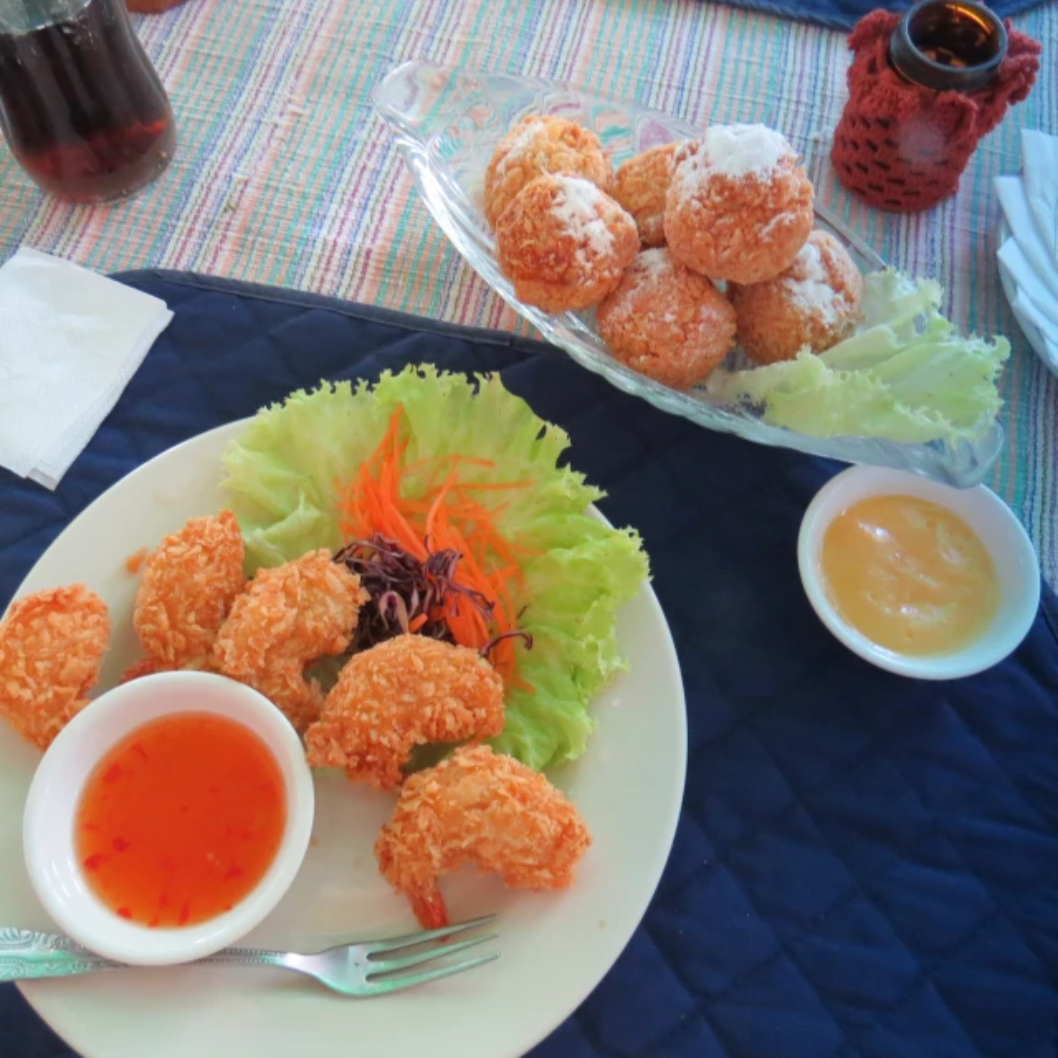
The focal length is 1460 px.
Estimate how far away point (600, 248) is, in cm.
47.5
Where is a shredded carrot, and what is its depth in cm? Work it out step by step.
Location: (443, 533)
Endpoints: (381, 440), (529, 688)
Span in the image = √((529 − 381)² + (688 − 440)²) = 289 px
Actual span ≈ 9.3 cm
Depth = focal length × actual span ÷ span in the image = 1460 × 9.3 ÷ 289 = 47.0 cm
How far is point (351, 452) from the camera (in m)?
0.480
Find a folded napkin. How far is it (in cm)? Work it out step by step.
Location: (1034, 240)
Endpoints: (1030, 129), (1055, 369)
Span in the image = √((1055 − 1030)² + (369 − 129)²) = 241 px
Actual span ≈ 9.0 cm
Depth = focal length × actual span ÷ span in the image = 1460 × 9.0 ÷ 241 = 54.5 cm
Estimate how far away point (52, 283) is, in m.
0.540
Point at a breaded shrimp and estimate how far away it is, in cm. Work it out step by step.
Location: (478, 829)
Endpoints: (376, 843), (579, 815)
Span in the image = √((579 − 376)² + (843 − 815)²) = 205 px
Actual span ≈ 5.8 cm
Depth = focal length × actual span ÷ span in the image = 1460 × 5.8 ÷ 205 = 41.3 cm
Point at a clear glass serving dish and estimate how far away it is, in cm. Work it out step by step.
Location: (457, 181)
Endpoints: (387, 76), (972, 483)
Span in the image = √((972 − 387)² + (483 − 76)²) = 713 px
Actual span ≈ 26.1 cm
Depth = focal length × actual span ÷ span in the image = 1460 × 26.1 ÷ 713 = 53.4 cm
